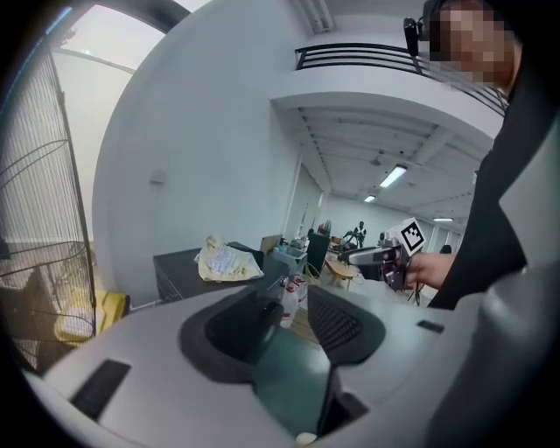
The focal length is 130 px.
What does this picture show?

It shows a gripper's-eye view of a large white workspace, with a person at the right holding a handheld device.

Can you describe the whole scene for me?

A gripper's dark jaws are in the foreground, with a bottle visible between them and a dark table holding a crumpled bag behind. On the right, a person whose face is pixelated holds a device with a black-and-white square marker on it. The background is a bright, white-walled room with ceiling lights, cluttered furniture and an upper level with a railing.

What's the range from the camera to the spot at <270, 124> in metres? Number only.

1.34

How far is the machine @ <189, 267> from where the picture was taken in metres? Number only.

0.53

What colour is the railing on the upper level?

Black

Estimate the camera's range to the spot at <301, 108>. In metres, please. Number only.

1.52

